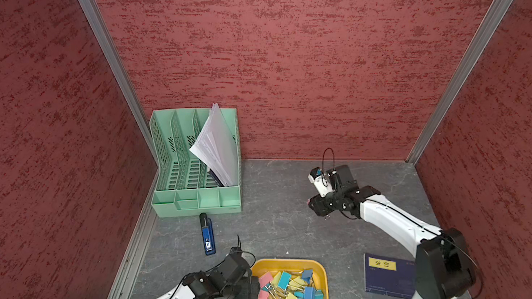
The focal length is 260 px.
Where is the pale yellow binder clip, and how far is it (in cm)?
(296, 284), 84.7 cm
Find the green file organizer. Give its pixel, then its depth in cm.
(182, 176), 111.1 cm
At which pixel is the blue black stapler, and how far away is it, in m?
(207, 225), 0.978 m
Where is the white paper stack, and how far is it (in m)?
(216, 145), 0.956 m
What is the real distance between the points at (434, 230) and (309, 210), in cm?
57.7
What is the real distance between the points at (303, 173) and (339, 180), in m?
0.477
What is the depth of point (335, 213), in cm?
105.9
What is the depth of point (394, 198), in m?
1.106
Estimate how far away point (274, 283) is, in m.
0.854
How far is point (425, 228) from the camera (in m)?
0.516
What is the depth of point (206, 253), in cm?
93.7
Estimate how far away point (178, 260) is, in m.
0.923
